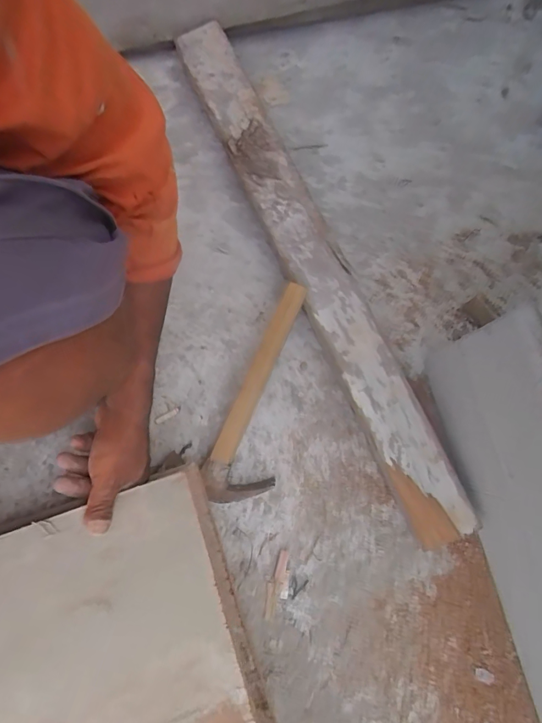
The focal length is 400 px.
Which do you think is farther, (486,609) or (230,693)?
(486,609)

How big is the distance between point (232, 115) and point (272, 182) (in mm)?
104

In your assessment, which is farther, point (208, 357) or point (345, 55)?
point (345, 55)

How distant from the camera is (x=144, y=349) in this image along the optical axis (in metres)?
0.358

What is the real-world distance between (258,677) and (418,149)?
0.680 m

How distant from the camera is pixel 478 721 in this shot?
42.1 cm

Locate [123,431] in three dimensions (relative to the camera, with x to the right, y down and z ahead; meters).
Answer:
(-0.137, 0.065, 0.369)

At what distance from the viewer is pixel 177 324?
20.10 inches

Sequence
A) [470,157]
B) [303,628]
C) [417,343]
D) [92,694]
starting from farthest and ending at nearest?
1. [470,157]
2. [417,343]
3. [303,628]
4. [92,694]

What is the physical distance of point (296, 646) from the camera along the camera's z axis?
1.436 feet

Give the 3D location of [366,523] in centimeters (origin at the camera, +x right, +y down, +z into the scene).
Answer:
(11.1, 18.9, 46.4)

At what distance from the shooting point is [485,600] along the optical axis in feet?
1.461

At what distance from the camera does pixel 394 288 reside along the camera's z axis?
1.697 ft

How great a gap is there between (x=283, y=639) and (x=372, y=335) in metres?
0.353

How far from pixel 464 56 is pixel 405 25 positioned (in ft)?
0.322

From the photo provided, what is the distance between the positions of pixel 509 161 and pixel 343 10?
334 mm

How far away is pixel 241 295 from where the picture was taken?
0.518m

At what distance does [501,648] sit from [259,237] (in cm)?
55.9

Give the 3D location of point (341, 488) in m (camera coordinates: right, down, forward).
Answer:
(0.083, 0.151, 0.471)

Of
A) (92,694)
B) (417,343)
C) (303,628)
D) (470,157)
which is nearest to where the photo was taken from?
(92,694)

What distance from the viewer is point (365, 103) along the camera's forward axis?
1.861 ft

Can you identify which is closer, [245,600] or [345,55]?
[245,600]

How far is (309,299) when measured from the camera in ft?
1.501
